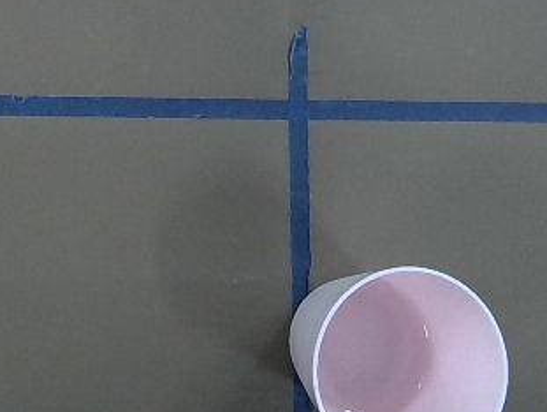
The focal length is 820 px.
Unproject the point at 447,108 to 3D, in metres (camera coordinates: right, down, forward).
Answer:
(0.087, -0.049, 0.417)

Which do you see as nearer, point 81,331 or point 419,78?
point 81,331

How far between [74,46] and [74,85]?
0.019 meters

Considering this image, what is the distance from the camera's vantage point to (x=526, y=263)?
42.3 centimetres

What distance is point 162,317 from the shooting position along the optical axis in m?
0.387

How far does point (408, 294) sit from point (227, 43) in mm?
146

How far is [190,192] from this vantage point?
1.283 feet

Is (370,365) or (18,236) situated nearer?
(18,236)

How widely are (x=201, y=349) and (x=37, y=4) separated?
0.596 ft

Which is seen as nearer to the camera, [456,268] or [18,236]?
[18,236]

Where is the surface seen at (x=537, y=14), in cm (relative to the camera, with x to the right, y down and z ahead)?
(13.6, -9.9, 42.9)

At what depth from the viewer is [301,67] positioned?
15.87 inches

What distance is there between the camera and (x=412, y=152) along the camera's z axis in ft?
1.356

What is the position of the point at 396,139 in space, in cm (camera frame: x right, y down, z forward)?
(6.1, -3.3, 41.2)

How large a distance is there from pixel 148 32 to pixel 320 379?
0.184 m

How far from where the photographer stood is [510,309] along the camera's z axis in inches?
16.59

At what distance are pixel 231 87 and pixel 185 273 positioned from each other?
0.092m

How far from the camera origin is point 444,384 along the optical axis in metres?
0.376

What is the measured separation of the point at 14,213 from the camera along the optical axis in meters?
0.374

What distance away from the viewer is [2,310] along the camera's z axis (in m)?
0.372

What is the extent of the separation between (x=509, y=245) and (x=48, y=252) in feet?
0.739
